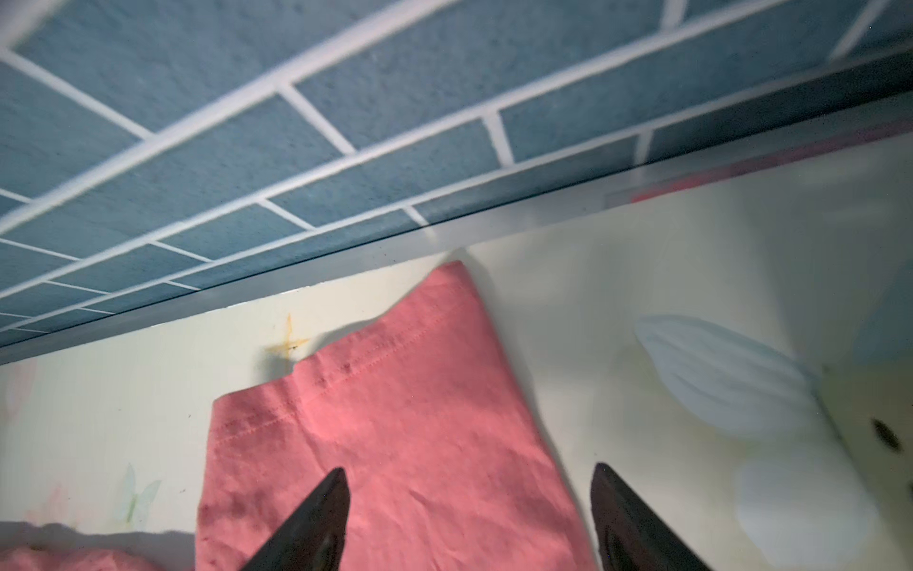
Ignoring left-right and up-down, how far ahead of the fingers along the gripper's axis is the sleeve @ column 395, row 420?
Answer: 2.1 inches
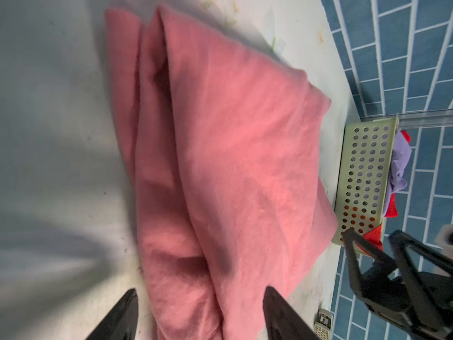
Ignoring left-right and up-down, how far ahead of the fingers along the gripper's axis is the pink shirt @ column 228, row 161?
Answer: 1.9 inches
